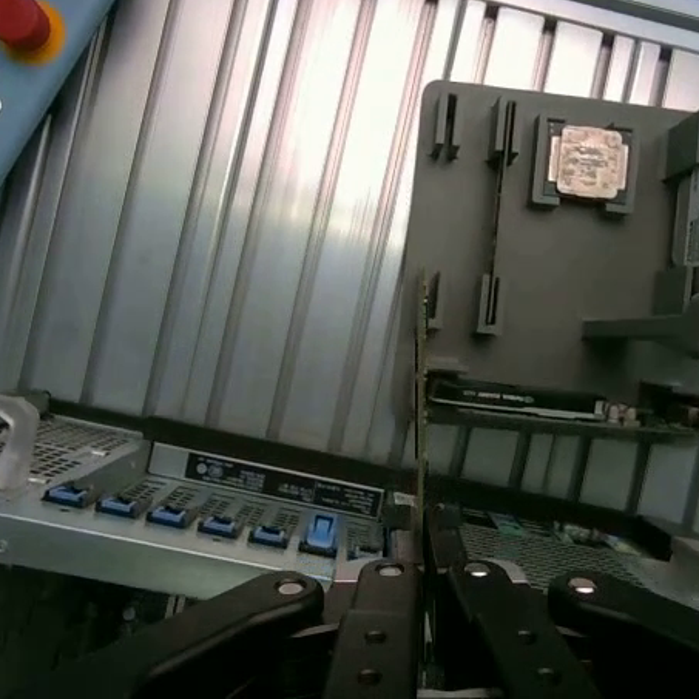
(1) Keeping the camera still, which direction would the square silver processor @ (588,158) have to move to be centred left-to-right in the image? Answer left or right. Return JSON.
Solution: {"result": "left"}
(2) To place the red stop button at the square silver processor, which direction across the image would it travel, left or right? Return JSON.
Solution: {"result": "right"}
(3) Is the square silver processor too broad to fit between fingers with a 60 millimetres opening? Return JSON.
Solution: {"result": false}
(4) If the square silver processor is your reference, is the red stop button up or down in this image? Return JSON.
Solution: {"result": "up"}
